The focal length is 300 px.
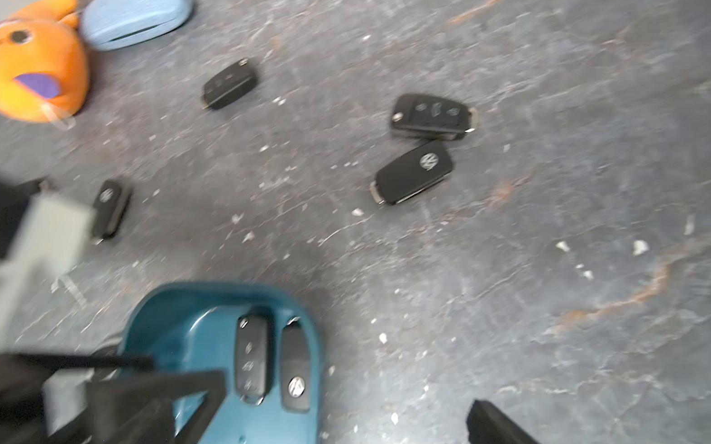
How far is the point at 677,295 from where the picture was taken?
0.231 metres

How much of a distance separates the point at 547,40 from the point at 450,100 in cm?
10.2

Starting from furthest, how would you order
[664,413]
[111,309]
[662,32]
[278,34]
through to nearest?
[278,34], [111,309], [662,32], [664,413]

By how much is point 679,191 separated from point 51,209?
0.383 m

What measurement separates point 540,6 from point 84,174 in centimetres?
52.8

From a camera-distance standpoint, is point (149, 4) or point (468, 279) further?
point (149, 4)

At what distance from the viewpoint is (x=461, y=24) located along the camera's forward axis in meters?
0.315

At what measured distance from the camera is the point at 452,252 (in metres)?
0.262

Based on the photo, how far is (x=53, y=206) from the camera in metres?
0.114

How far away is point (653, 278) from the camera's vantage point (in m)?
0.236

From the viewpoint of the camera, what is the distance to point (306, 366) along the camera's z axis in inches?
9.31

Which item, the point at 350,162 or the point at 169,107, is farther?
the point at 169,107

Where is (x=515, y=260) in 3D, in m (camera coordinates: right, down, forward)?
(0.125, 0.029, 0.253)

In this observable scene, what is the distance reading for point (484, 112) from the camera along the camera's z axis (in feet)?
0.948

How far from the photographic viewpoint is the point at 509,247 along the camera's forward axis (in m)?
0.256

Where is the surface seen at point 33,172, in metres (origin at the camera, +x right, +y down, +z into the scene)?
(-0.440, -0.064, 0.376)

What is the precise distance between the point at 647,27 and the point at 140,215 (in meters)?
0.503

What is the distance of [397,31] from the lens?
0.326 m

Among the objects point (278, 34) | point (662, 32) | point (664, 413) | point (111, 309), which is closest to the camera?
point (664, 413)

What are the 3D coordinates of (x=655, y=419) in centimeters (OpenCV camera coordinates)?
(19.5, 12.2, 21.5)

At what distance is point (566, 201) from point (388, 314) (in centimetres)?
16.3

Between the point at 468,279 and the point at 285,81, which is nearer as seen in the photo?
the point at 468,279

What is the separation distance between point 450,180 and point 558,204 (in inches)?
3.23
